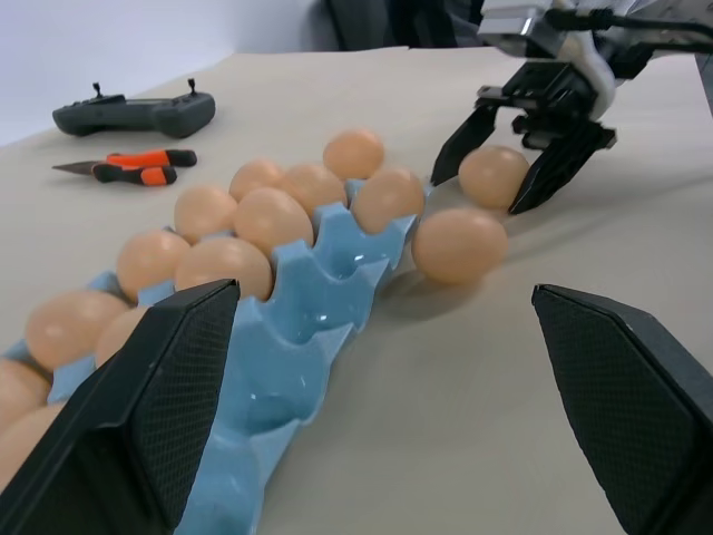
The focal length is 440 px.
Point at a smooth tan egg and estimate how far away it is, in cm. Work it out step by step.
Location: (459, 244)
Endpoints: (412, 246), (507, 246)
Span in the image = 507 - 412 = 95 px
Physical span: about 5.1 cm
Depth = focal length * physical span / span in the image = 440 * 5.1 / 95 = 23.6 cm
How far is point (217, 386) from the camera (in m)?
0.087
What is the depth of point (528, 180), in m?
0.291
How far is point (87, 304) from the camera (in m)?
0.212
